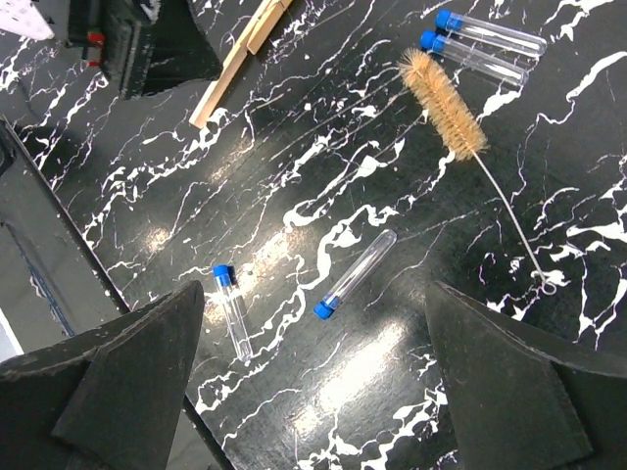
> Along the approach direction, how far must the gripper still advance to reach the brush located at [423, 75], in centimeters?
20.2
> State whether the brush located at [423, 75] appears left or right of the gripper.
right
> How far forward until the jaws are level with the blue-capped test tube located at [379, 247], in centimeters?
10.6
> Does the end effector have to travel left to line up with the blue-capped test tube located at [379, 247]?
No
